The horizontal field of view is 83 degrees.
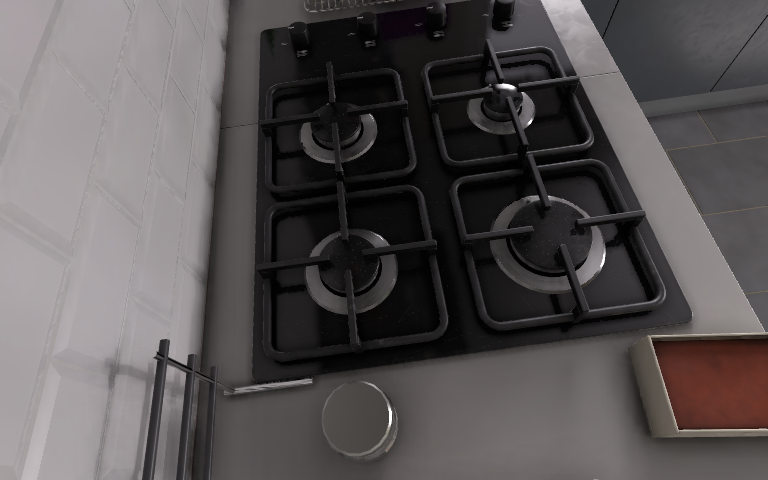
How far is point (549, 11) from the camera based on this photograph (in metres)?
0.77

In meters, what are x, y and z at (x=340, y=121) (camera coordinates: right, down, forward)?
(-0.064, -0.174, 0.640)

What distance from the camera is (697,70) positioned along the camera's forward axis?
1.54m

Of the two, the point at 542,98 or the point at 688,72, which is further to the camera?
the point at 688,72

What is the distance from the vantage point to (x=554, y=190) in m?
0.59

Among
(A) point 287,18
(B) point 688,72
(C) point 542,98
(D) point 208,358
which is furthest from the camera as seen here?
(B) point 688,72

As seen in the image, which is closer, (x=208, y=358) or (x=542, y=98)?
(x=208, y=358)

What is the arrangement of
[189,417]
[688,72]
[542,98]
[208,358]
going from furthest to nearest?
[688,72]
[542,98]
[208,358]
[189,417]

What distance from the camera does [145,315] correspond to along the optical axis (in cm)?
41.2

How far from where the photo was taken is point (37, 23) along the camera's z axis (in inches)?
12.78

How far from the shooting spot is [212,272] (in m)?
0.57

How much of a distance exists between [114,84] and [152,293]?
204 millimetres

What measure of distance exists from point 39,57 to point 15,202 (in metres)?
0.12

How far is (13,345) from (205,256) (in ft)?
0.99

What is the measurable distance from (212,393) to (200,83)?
1.458 ft

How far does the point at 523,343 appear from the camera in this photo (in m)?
0.49

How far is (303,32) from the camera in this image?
2.439ft

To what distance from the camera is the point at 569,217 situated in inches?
21.19

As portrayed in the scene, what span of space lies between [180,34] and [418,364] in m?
0.53

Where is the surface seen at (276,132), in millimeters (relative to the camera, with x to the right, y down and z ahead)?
(-166, -166, 674)

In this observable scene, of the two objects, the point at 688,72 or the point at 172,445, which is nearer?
the point at 172,445

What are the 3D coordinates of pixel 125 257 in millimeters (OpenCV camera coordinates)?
(-232, 16, 392)

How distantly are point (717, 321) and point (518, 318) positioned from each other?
0.731 ft
